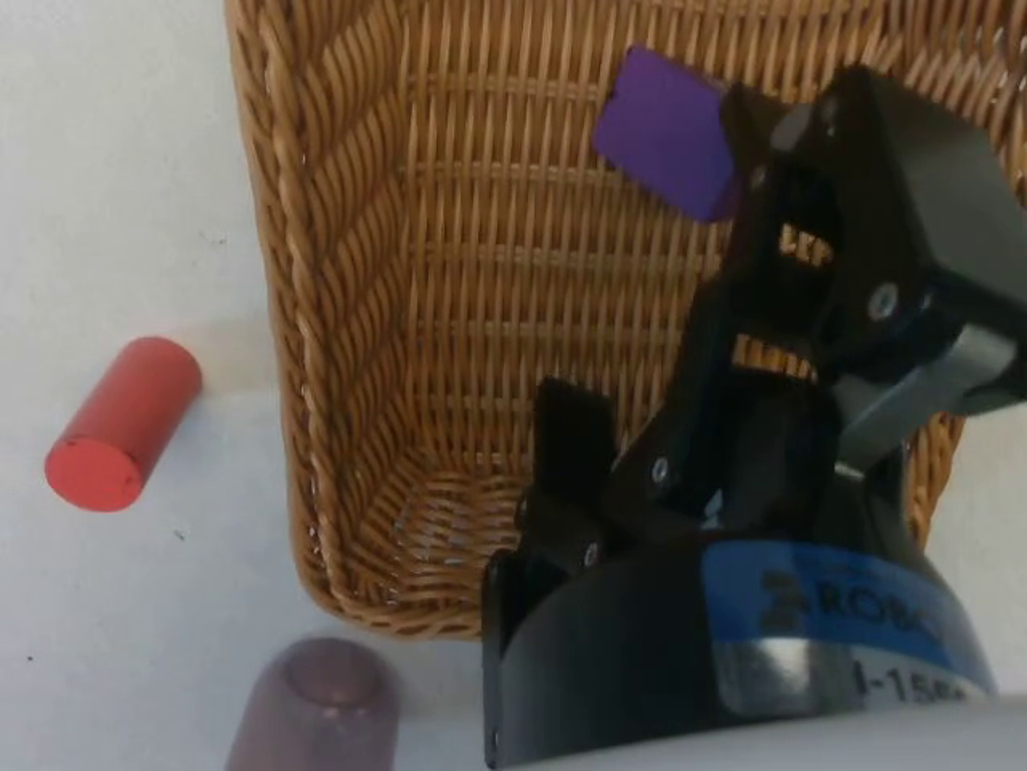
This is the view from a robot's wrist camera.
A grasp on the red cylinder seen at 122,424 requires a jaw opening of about 0.03 m.
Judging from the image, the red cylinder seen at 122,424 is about 0.07 m long.
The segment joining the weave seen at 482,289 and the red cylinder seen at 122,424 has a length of 0.12 m.
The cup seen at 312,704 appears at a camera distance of 0.40 m.
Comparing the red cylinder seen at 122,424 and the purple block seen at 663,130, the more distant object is the red cylinder.
